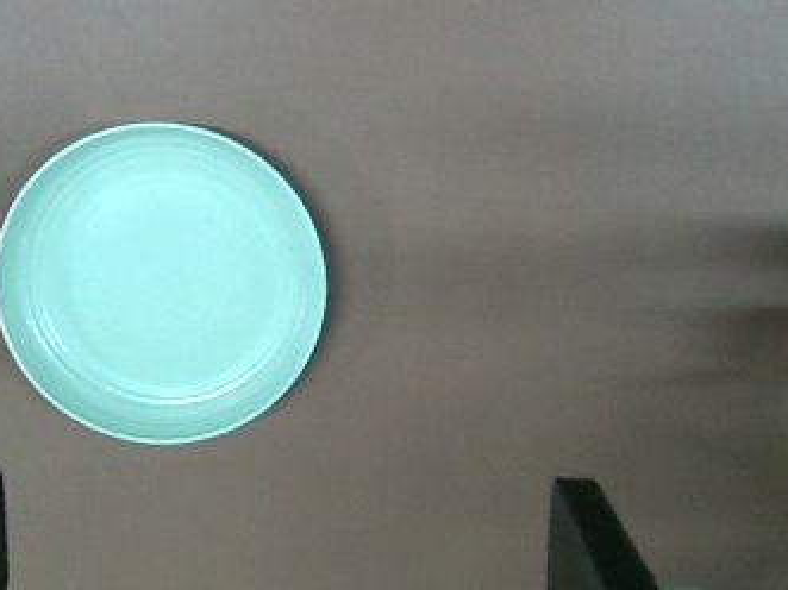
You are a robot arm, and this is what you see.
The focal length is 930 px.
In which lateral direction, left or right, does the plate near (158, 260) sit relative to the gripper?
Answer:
Left
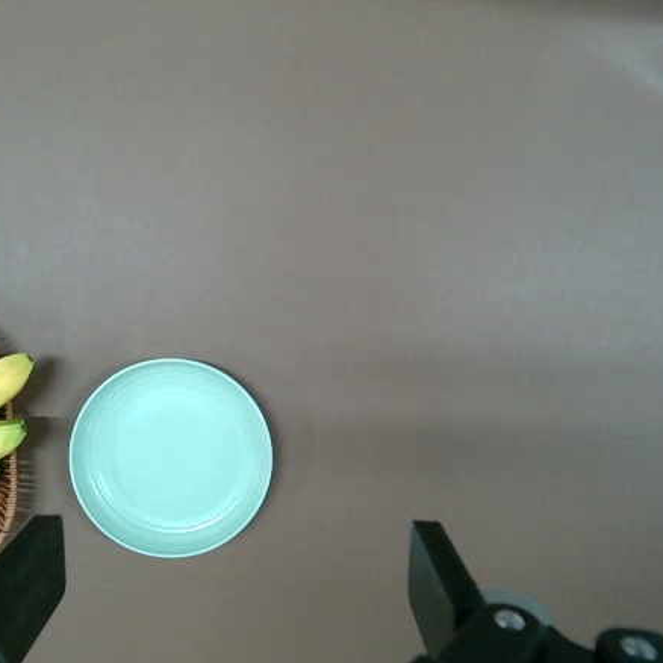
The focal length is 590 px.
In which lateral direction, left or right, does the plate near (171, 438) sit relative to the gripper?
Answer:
Left
